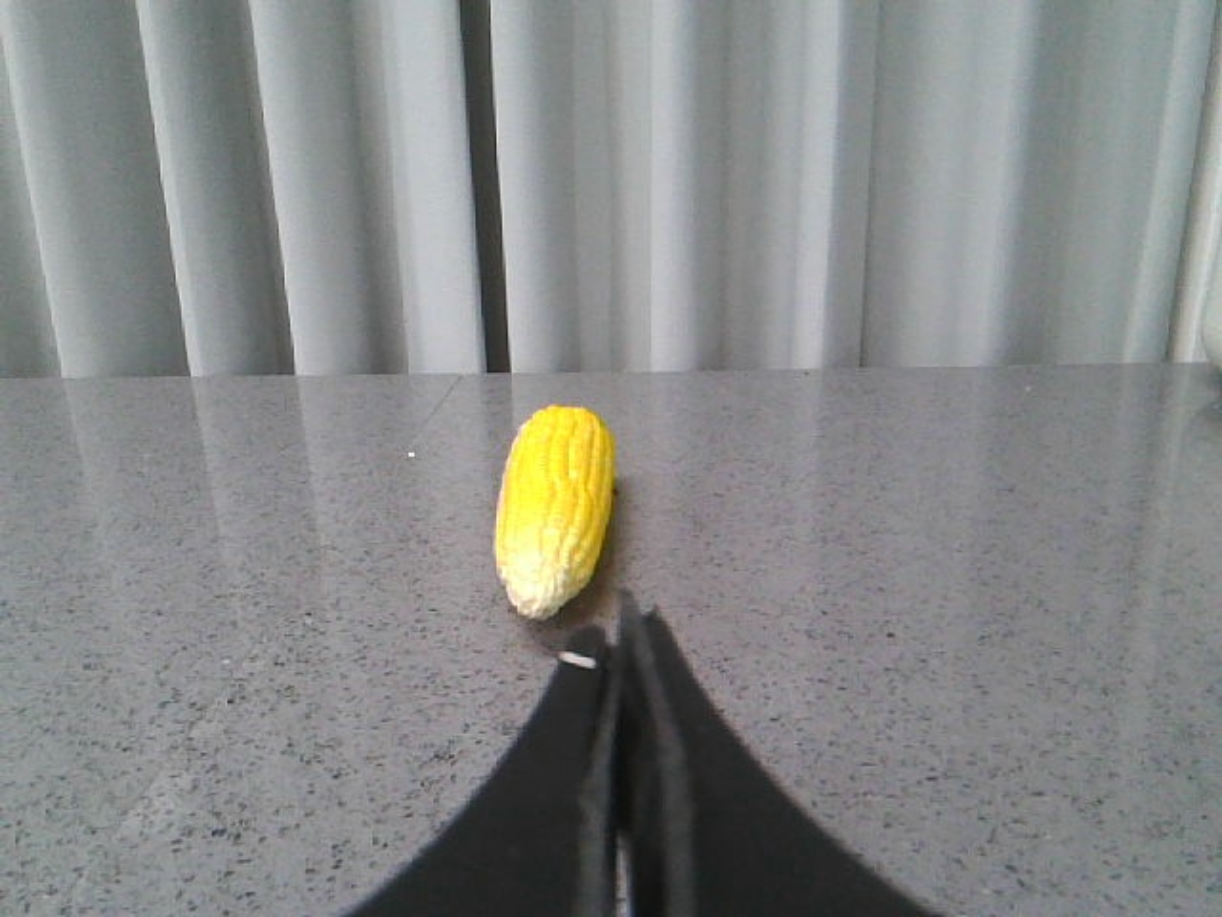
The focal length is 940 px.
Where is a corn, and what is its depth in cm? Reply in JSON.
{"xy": [554, 507], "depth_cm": 37.1}
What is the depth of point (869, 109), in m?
0.691
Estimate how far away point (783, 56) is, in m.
0.683
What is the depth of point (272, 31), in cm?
68.3
